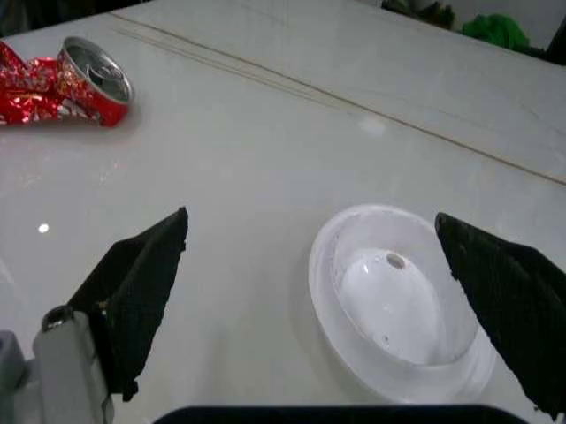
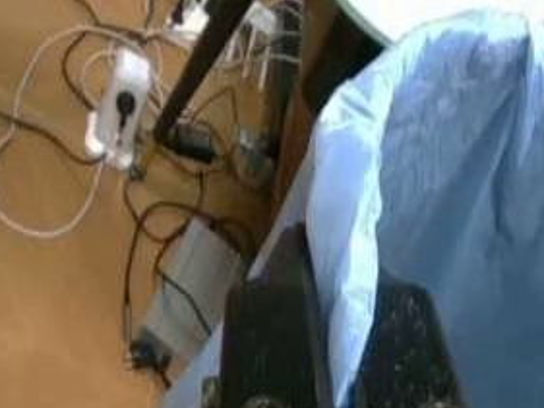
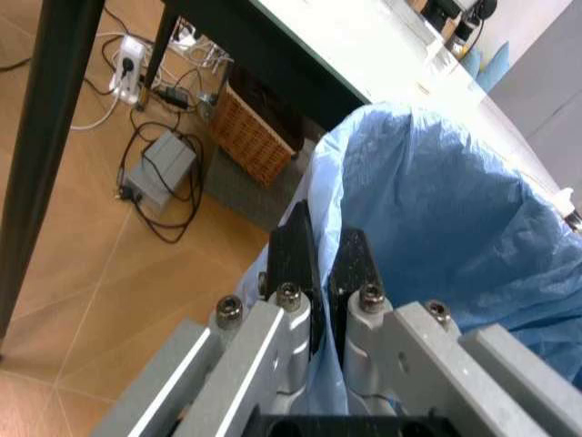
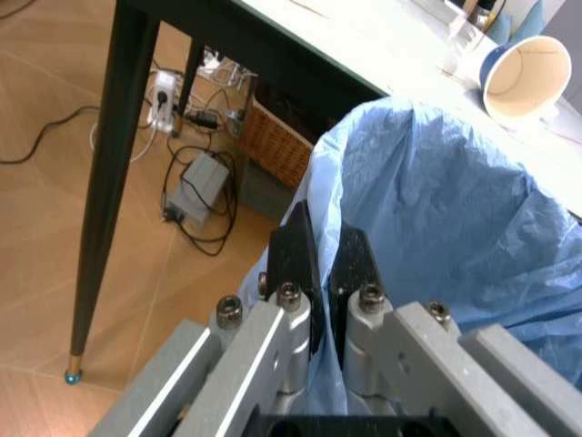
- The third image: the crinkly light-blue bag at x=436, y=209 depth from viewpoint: 19.2 centimeters
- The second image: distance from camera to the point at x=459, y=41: 16.9 centimeters
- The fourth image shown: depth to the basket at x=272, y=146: 109.5 centimeters
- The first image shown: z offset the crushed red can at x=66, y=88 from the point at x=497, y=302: 13.5 centimeters
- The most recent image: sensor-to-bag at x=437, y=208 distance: 20.7 centimeters
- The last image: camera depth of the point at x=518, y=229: 20.0 centimeters
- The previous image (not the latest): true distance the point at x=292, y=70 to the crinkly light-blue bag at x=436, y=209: 14.5 centimeters
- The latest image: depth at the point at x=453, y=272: 22.3 centimeters
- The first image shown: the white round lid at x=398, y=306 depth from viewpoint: 17.1 centimeters
